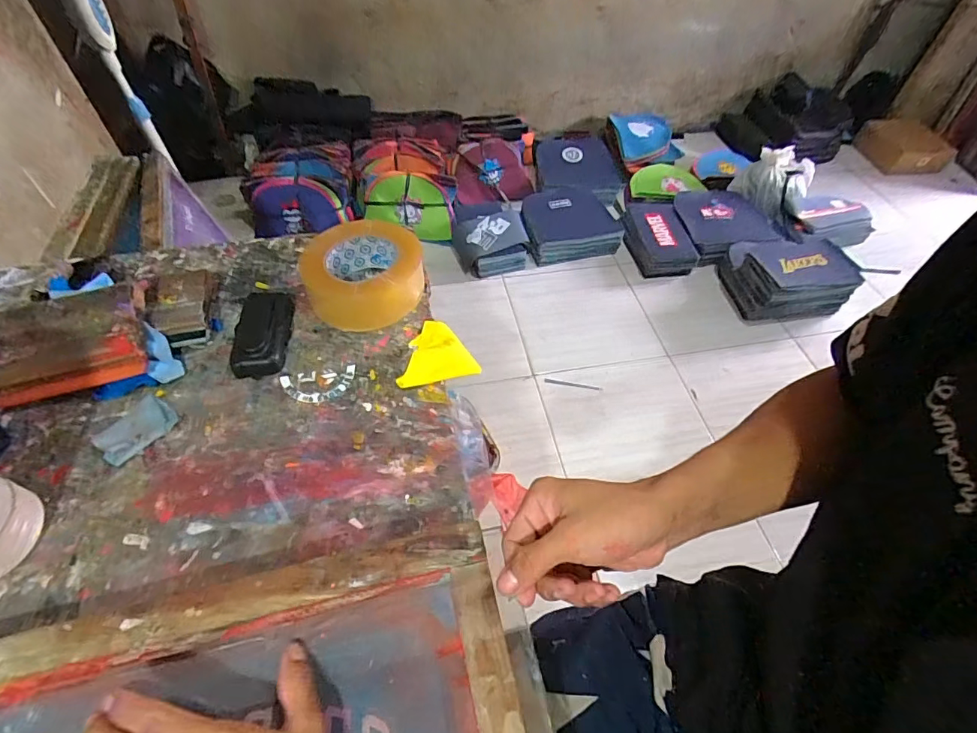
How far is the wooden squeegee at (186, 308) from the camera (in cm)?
51.4
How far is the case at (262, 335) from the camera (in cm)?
51.0
